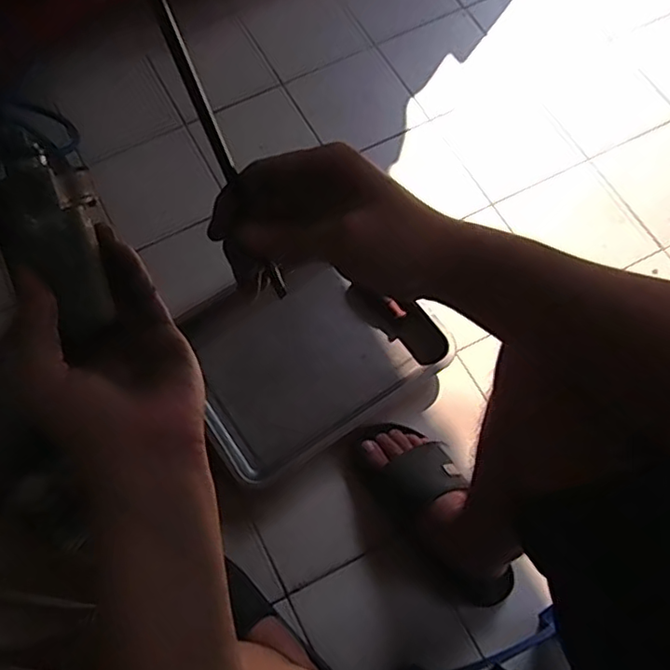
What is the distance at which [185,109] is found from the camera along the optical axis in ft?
3.463

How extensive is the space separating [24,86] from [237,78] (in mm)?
386

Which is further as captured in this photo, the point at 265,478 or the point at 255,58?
the point at 255,58

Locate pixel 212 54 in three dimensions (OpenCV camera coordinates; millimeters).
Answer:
(-235, -526, 1099)

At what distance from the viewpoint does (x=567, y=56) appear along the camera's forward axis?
1.151 metres

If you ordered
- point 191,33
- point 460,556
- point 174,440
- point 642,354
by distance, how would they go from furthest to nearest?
1. point 191,33
2. point 460,556
3. point 642,354
4. point 174,440

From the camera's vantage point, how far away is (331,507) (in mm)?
835

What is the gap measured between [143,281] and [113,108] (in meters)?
0.869

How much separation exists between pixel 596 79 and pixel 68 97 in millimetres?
947

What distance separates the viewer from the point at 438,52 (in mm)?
1141

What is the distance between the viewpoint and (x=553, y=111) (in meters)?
1.107

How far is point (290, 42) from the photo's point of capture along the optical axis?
3.661 feet

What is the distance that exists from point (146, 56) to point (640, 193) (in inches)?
35.12

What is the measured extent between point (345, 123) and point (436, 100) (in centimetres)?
16.4

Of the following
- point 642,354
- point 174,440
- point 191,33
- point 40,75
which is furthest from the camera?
point 191,33

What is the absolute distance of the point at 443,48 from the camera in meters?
1.144

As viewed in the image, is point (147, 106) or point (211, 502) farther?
point (147, 106)

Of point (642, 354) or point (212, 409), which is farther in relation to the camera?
point (212, 409)

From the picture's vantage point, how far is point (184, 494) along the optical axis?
0.933 ft

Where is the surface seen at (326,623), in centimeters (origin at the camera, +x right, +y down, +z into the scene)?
(-1.4, 39.6, 78.2)

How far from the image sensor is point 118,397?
0.285 metres

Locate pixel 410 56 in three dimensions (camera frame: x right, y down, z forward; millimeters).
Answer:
(131, -514, 1137)

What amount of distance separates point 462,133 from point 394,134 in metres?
0.117
